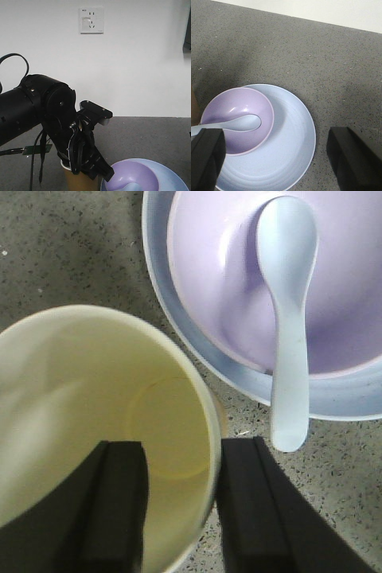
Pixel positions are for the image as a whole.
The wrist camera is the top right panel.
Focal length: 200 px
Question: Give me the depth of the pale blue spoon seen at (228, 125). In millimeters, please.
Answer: About 373 millimeters

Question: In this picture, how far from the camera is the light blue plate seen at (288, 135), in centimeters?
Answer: About 39.6 centimeters

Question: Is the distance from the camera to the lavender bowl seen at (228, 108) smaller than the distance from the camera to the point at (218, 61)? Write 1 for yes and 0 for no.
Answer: 1

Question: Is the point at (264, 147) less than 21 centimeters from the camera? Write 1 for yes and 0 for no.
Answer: 0

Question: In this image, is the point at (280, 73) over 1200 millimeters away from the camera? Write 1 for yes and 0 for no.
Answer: 0

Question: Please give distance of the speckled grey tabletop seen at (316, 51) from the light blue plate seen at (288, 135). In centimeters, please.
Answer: About 24.8 centimeters

